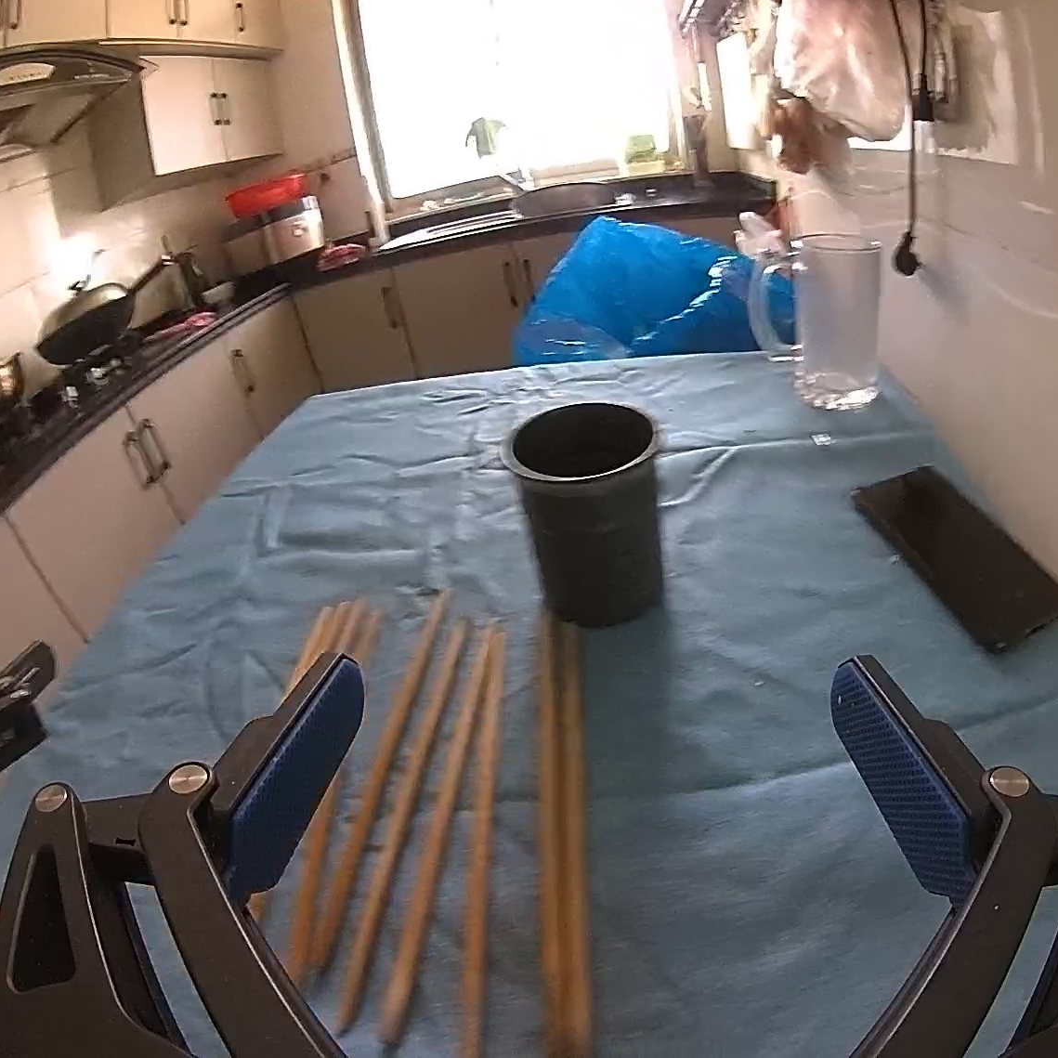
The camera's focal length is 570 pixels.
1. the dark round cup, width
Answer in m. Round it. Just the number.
0.07
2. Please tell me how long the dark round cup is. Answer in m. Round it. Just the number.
0.12
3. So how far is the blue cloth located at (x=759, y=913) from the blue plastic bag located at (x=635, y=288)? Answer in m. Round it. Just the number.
0.83
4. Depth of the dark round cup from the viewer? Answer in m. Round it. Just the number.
0.28
